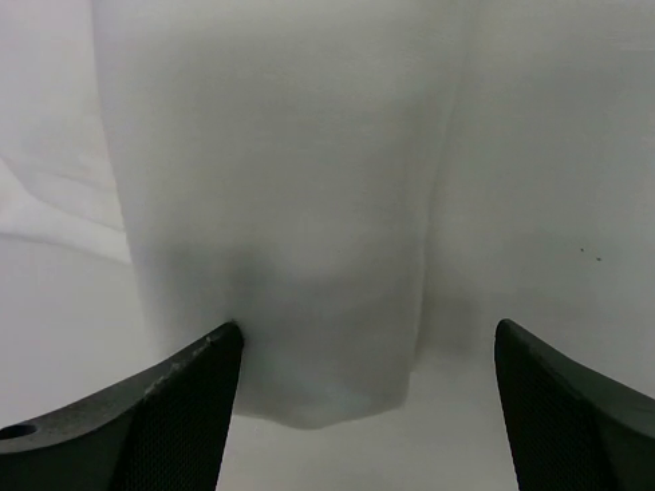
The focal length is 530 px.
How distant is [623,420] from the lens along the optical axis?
0.075m

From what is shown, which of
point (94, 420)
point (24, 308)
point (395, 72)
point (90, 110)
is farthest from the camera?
point (24, 308)

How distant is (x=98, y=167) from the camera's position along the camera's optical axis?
0.204 meters

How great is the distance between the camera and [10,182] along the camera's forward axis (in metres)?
0.241

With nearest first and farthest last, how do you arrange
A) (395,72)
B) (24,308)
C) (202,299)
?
1. (395,72)
2. (202,299)
3. (24,308)

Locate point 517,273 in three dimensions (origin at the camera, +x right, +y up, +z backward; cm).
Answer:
(5.6, -0.8, -15.0)

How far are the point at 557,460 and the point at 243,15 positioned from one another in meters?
0.125

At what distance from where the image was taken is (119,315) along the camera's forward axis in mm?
247

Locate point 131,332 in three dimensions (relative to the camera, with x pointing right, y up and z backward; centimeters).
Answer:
(-9.0, -4.1, -24.9)

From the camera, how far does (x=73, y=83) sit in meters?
0.196

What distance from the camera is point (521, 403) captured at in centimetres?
11.8

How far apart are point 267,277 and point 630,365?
0.362 feet

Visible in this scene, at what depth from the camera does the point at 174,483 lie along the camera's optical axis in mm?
101

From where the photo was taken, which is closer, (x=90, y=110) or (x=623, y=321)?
(x=623, y=321)

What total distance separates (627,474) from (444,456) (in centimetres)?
13.2

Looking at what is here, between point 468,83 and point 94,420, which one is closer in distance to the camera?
point 94,420

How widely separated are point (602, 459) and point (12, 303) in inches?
11.62

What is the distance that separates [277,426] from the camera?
228 millimetres

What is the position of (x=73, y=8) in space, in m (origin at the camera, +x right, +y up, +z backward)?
(-0.085, 0.079, -0.185)

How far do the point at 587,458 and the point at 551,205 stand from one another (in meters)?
0.075

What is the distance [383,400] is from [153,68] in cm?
13.0

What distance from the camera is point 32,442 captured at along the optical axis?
0.070 m

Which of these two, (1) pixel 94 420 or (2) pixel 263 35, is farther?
(2) pixel 263 35
